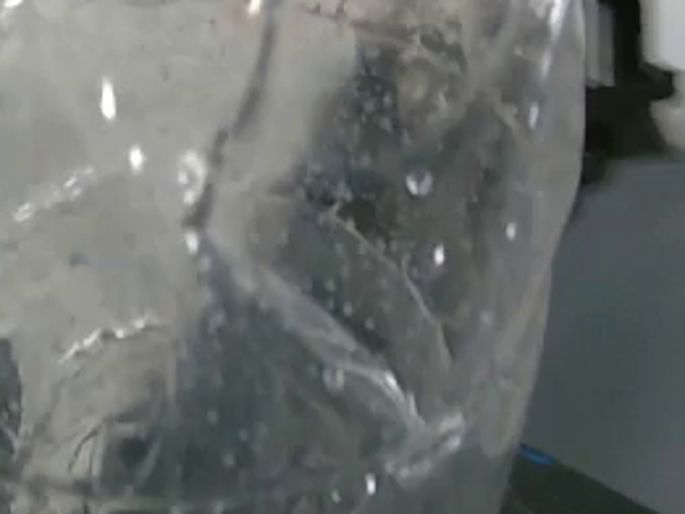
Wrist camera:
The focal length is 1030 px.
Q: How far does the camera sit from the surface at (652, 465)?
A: Its depth is about 637 mm.
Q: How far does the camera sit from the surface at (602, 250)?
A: Its depth is about 632 mm.
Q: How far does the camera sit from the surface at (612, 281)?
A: Its depth is about 636 mm.
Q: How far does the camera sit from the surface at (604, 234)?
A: Its depth is about 637 mm.
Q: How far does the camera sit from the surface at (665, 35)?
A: Its depth is about 392 mm.
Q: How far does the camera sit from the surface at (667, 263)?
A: Its depth is about 680 mm.
